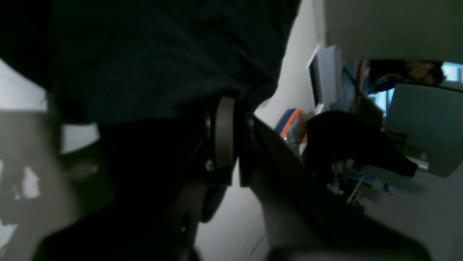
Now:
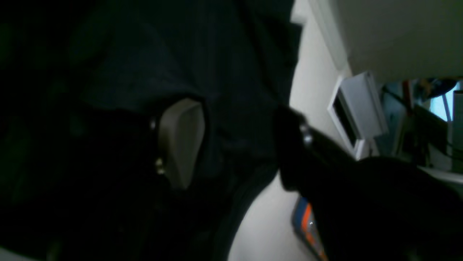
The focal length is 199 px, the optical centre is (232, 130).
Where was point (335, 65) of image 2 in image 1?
[316, 35]
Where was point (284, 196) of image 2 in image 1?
[269, 115]
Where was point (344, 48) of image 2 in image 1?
[324, 27]
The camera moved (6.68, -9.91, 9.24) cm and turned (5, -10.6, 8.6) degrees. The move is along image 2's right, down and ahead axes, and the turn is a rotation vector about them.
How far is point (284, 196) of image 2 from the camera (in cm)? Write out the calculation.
In image 1: (269, 115)
Lens distortion: small
With the camera's turn undone = (269, 115) rotated by (-5, 10.6, -8.6) degrees = (307, 124)
Disparity in y = 124 - 196 = -72 px
Pixels from centre = 124 - 130 = -6 px
Depth = (focal length * move down - pixels from centre * move ahead) / disparity = (199 * (-9.91) - (-6) * 9.24) / (-72) = (-1972.09 - (-55.44)) / (-72) = -1916.65 / (-72) = 26.6 cm
